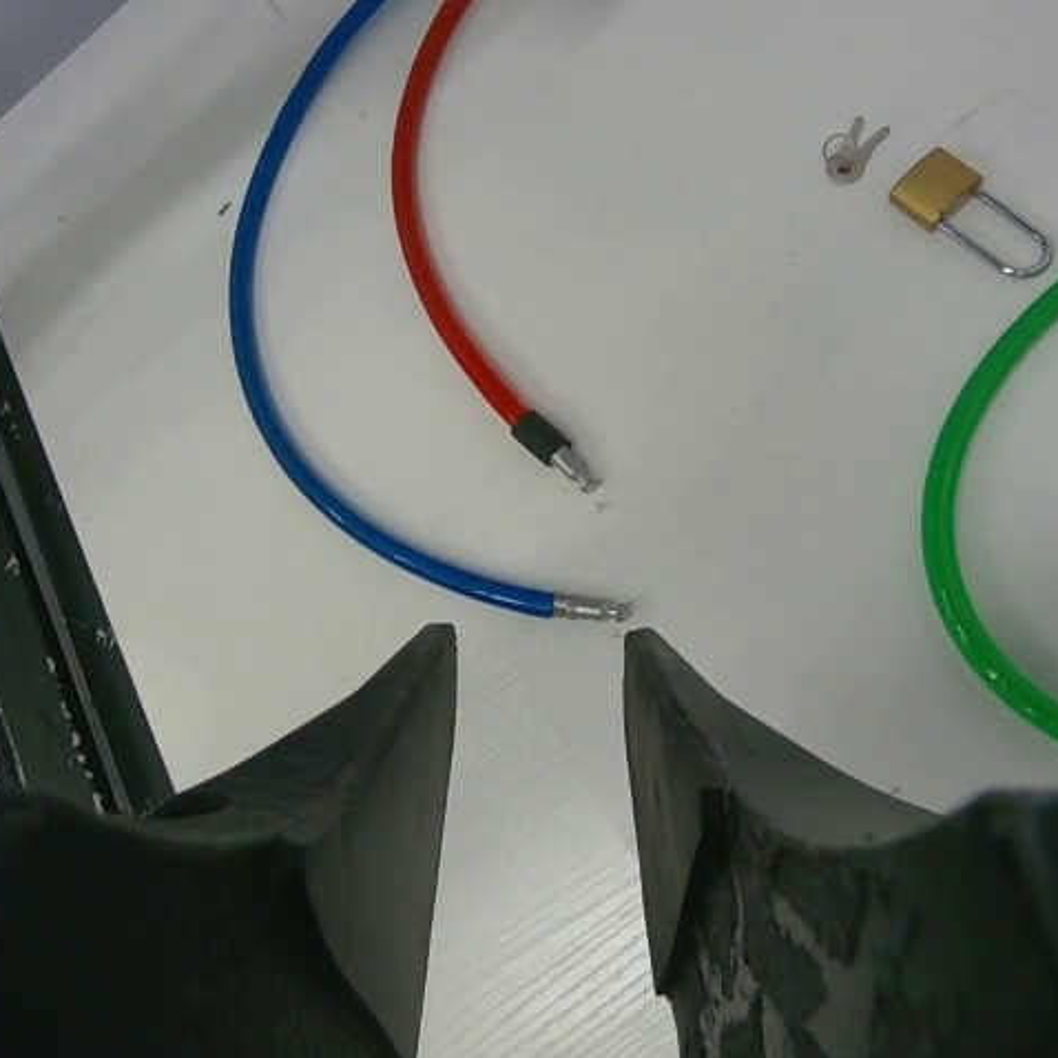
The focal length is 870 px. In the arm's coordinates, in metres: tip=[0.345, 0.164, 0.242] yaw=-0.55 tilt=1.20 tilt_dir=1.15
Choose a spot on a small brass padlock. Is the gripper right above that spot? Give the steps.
Small brass padlock: pixel (941, 182)
Spot straight below the gripper: (730, 744)
Gap right in the image: about 0.110 m
Gap up in the image: about 0.238 m
Image right, in the arm's axes = (cos(yaw), sin(yaw)) = (cos(-0.55), sin(-0.55)) = (0.853, -0.523)
Image up, in the arm's axes = (-sin(yaw), cos(yaw)) = (0.523, 0.853)
Move = gap right * image right + gap up * image up = 0.110 * (0.853, -0.523) + 0.238 * (0.523, 0.853) = (0.218, 0.145) m
New position = tip + move = (0.345, 0.164) + (0.218, 0.145) = (0.563, 0.309) m
Length of the move = sqrt(0.218^2 + 0.145^2) = 0.262 m
Lined up (within 0.02 m)? 0.262 >= 0.02, so no
